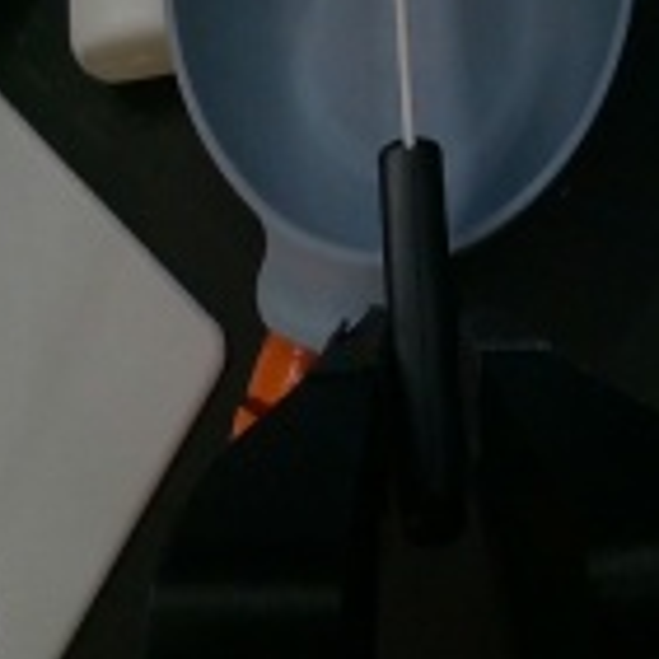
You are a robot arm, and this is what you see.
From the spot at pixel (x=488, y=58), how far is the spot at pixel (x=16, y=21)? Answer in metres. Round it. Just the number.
0.17
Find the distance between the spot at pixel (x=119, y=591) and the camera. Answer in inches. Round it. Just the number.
10
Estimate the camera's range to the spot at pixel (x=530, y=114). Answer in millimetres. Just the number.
207
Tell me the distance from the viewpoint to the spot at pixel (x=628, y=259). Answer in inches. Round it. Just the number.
8
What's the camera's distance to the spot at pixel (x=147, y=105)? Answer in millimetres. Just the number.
249
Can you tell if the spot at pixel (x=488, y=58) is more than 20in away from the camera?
No.
